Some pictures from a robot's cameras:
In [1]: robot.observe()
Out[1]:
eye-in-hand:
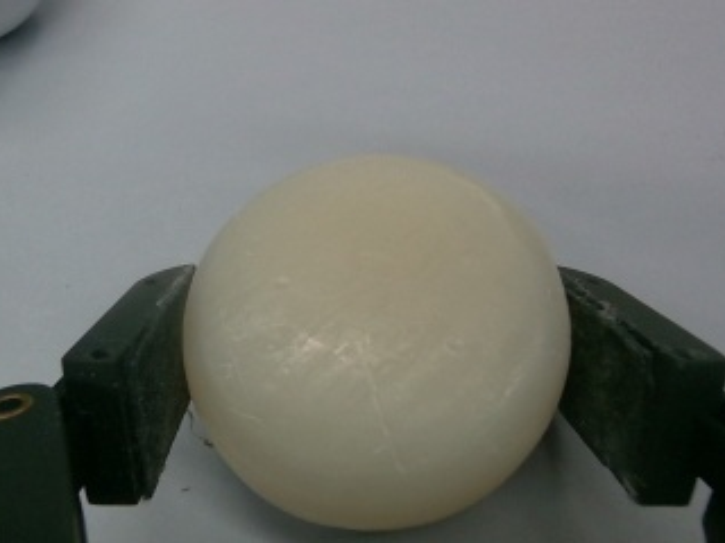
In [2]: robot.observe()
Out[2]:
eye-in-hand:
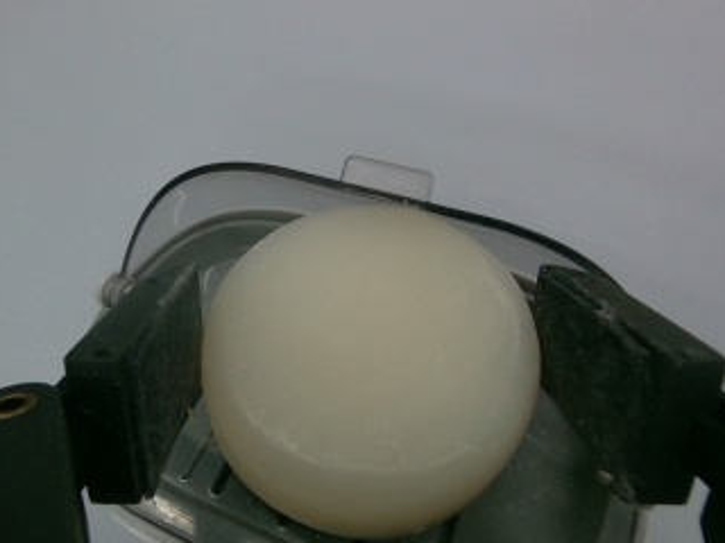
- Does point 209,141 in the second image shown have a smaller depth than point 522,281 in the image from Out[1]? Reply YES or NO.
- NO
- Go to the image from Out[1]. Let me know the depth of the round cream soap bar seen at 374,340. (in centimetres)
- roughly 7.2 centimetres
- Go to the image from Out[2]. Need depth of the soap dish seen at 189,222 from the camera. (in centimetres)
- roughly 10.5 centimetres
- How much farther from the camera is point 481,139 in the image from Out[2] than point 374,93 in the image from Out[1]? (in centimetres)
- 4.2 centimetres
